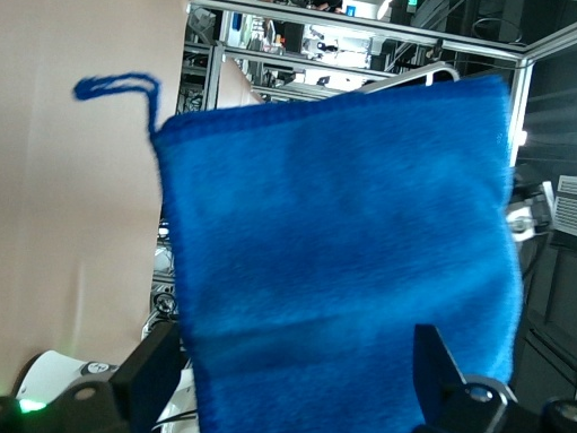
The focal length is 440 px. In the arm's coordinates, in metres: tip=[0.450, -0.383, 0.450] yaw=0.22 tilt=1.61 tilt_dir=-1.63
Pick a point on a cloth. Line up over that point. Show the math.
Cloth: at (337, 223)
Where the gripper would land: (296, 353)
Offset right in the picture ≈ 0.049 m
Offset up in the picture ≈ -0.014 m, ignoring height (the point only appears above the landing spot because of the viewpoint)
Picture right, in the arm's axes = (cos(yaw), sin(yaw)) = (cos(0.22), sin(0.22)) = (0.976, 0.218)
Picture up, in the arm's axes = (-sin(yaw), cos(yaw)) = (-0.218, 0.976)
Move = offset right × picture right + offset up × picture up = 0.049 × (0.976, 0.218) + (-0.014) × (-0.218, 0.976) = (0.051, -0.003) m
Goal = tip + move = (0.450, -0.383) + (0.051, -0.003) = (0.501, -0.386) m
Distance to move = √(0.051² + (-0.003)²) = 0.051 m
Lined up before moving (within 0.02 m)? 0.051 ≥ 0.02, so no
